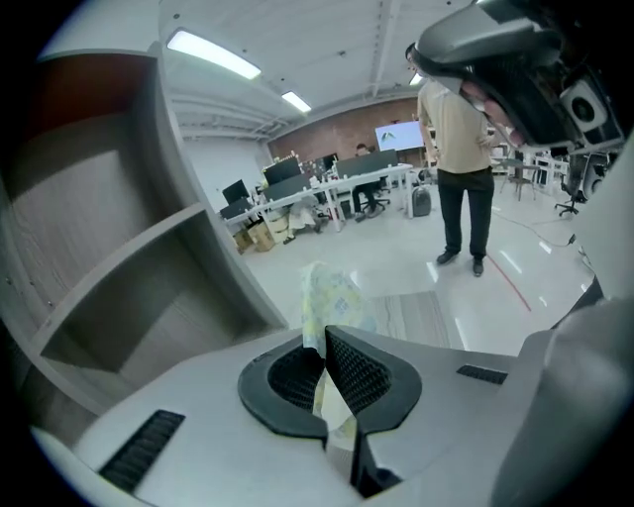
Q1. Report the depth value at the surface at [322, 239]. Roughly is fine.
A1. The depth is 2.43 metres.

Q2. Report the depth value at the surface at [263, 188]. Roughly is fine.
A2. The depth is 2.44 metres.

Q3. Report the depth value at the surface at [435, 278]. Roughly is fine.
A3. The depth is 1.10 metres.

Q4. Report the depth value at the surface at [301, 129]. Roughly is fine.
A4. The depth is 3.76 metres.

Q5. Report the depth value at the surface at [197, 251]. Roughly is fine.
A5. The depth is 0.22 metres.

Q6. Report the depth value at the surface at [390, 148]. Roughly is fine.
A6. The depth is 3.34 metres.

